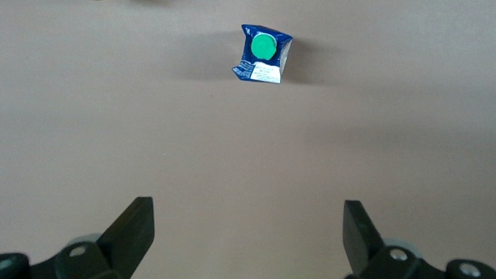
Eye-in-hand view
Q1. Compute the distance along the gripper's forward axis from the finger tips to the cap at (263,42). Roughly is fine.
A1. 0.26 metres

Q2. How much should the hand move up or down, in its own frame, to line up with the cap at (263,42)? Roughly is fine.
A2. 0.11 metres up

